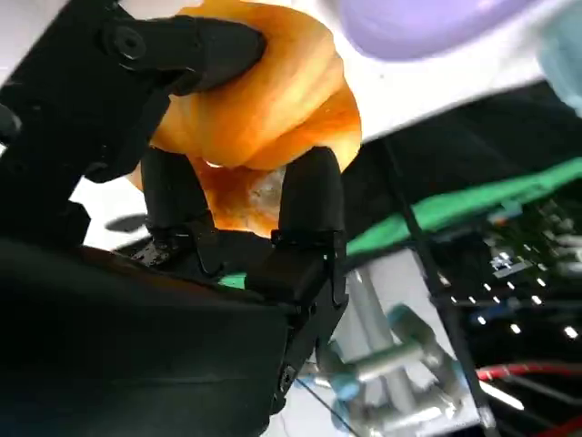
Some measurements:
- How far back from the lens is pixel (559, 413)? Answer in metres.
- 3.6 meters
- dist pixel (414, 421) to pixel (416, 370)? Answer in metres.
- 0.2 meters
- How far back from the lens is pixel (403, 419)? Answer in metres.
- 1.3 meters
